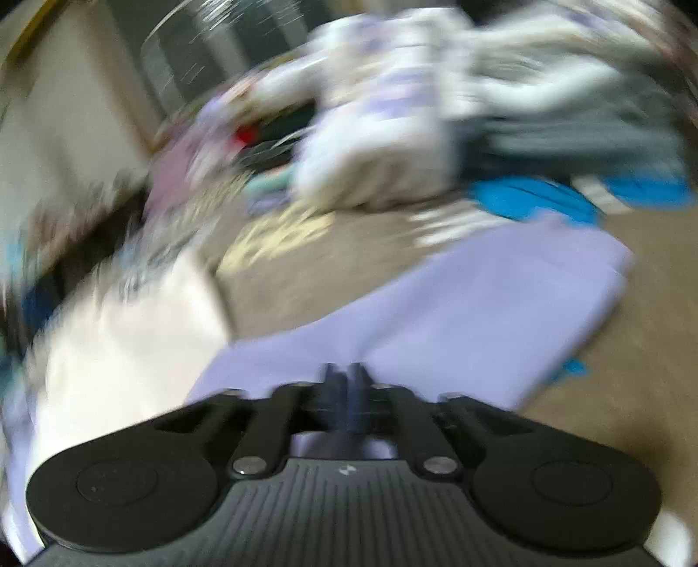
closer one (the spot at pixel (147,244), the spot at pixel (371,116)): The spot at pixel (371,116).
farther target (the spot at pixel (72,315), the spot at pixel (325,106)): The spot at pixel (72,315).
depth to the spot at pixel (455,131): 8.6 inches.
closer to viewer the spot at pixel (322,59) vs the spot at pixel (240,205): The spot at pixel (322,59).
